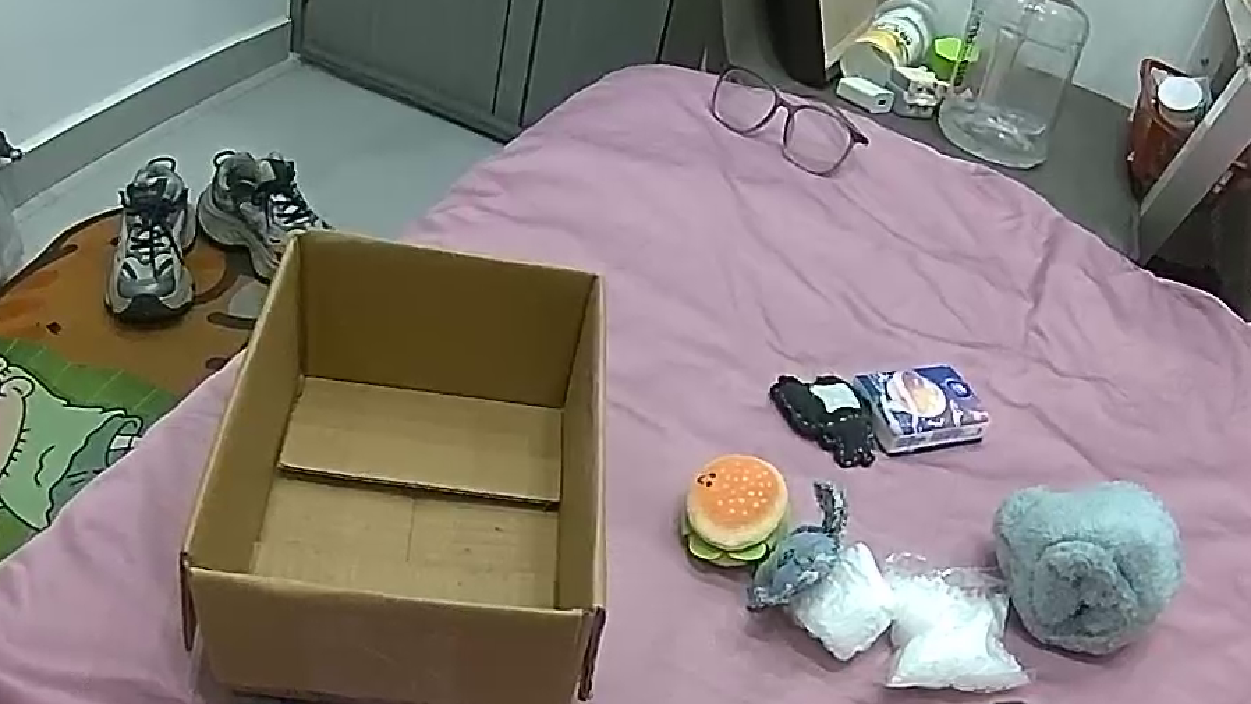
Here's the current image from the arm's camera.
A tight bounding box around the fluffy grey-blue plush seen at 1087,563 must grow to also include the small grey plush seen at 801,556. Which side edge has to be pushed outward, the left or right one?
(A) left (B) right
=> (A) left
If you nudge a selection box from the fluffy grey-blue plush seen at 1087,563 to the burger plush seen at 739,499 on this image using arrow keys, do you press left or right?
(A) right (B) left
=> (B) left
